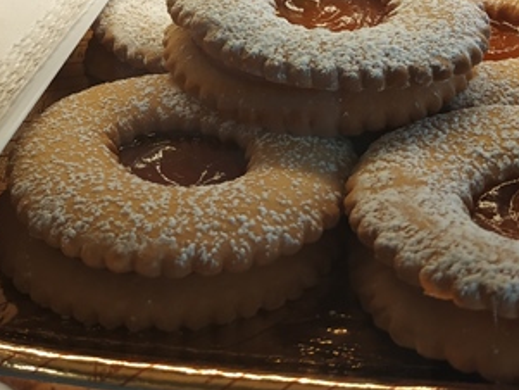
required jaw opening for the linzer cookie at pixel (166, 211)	9.9cm
